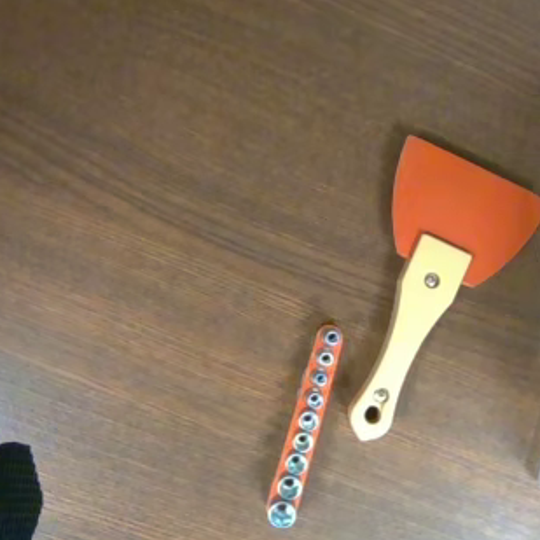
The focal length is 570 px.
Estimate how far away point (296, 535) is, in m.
0.350
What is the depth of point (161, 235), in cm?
35.1
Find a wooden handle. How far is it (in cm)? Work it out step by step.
Position in the image: (436, 268)
Opposite edges: (355, 430), (448, 244)
Span in the image = √((448 - 355)² + (430 - 244)²) = 208 px
Actual span ≈ 12.6 cm
Distance from the camera = focal length × actual span / span in the image = 570 × 12.6 / 208 = 34.5 cm
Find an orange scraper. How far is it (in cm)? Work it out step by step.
Position in the image: (467, 217)
Opposite edges: (353, 426), (479, 168)
Span in the image = √((479 - 353)² + (426 - 168)²) = 287 px
Actual span ≈ 17.6 cm
Distance from the camera = focal length × actual span / span in the image = 570 × 17.6 / 287 = 35.0 cm
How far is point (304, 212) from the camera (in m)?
0.358
